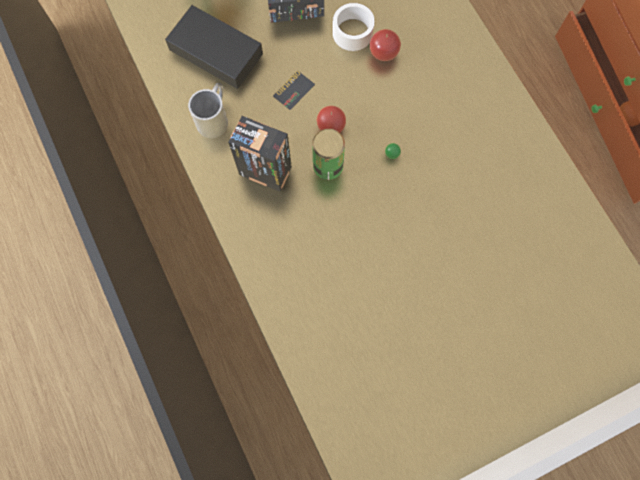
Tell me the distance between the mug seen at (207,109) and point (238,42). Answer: 0.16m
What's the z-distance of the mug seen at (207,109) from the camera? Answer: 1.49m
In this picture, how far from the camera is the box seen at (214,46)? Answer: 1.49m
